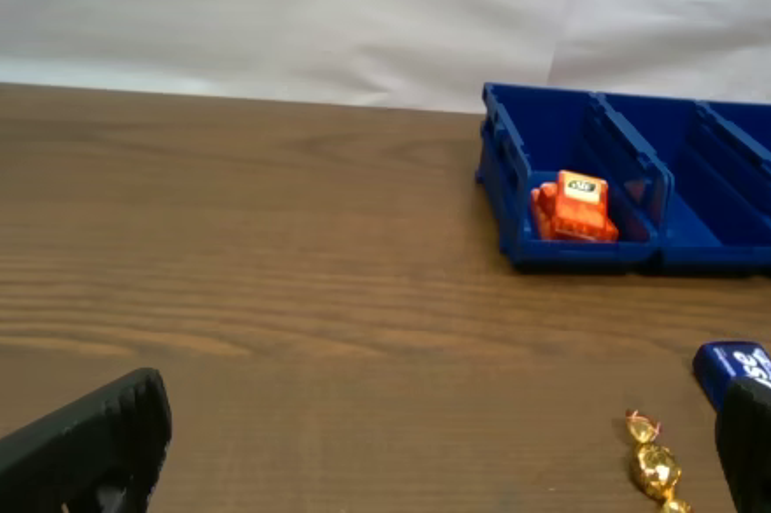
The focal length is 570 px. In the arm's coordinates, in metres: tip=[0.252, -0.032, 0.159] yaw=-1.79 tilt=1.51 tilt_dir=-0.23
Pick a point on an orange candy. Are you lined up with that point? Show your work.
Orange candy: pixel (570, 200)
Spot straight below the gripper: below the picture
Gap right in the picture ~ 0.096 m
Gap up in the picture ~ 0.284 m
Picture right, in the arm's axes = (cos(yaw), sin(yaw)) = (cos(-1.79), sin(-1.79)) = (-0.217, -0.976)
Picture up, in the arm's axes = (-sin(yaw), cos(yaw)) = (0.976, -0.217)
Move = gap right * picture right + gap up * picture up = 0.096 * (-0.217, -0.976) + 0.284 * (0.976, -0.217) = (0.256, -0.155) m
New position = tip + move = (0.252, -0.032) + (0.256, -0.155) = (0.508, -0.187) m
Distance to move = sqrt(0.256**2 + (-0.155)**2) = 0.299 m
Lined up (within 0.02 m)? 0.299 >= 0.02, so no
